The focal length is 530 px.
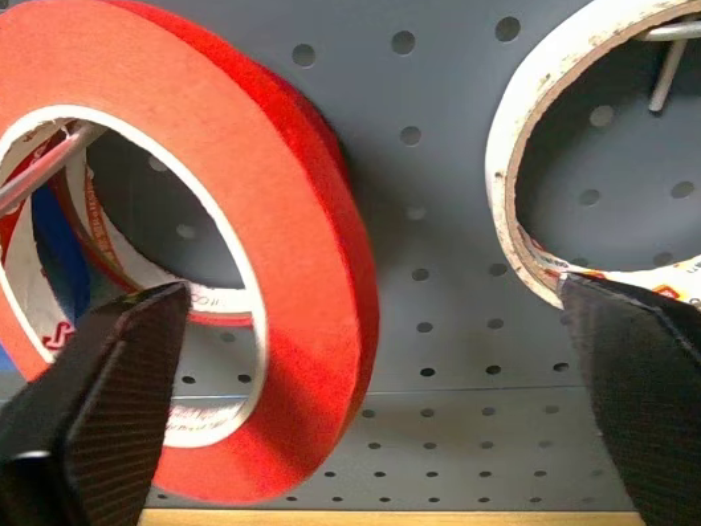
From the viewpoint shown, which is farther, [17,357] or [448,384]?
[448,384]

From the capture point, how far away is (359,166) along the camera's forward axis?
14.8 centimetres

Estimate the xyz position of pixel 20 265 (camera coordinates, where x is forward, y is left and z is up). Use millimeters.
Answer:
(129, 84, -1)

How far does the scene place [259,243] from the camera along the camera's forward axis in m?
0.093

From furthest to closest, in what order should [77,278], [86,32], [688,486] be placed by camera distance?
[77,278] > [86,32] > [688,486]

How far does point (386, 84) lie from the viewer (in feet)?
0.441

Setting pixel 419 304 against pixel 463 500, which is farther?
pixel 463 500

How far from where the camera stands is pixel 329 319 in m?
0.095

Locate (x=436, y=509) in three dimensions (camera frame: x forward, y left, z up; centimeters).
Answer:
(26.1, -4.3, -12.2)

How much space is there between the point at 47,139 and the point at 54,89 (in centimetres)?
1.9

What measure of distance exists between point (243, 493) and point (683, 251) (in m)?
0.143

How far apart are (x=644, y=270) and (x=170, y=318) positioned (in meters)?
0.140

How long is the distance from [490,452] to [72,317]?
0.594ft

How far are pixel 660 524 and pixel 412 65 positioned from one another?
0.351ft

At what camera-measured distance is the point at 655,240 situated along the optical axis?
159 mm

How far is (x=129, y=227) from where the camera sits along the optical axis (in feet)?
0.524

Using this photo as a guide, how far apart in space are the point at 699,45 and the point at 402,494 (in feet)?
0.715

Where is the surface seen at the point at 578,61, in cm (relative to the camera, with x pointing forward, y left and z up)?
(11.0, -4.7, 4.2)

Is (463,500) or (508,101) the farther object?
(463,500)

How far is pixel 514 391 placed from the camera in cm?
20.6

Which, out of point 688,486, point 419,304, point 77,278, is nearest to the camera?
point 688,486

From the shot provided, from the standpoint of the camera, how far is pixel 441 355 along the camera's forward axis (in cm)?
19.5

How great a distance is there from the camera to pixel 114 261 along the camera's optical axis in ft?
0.516
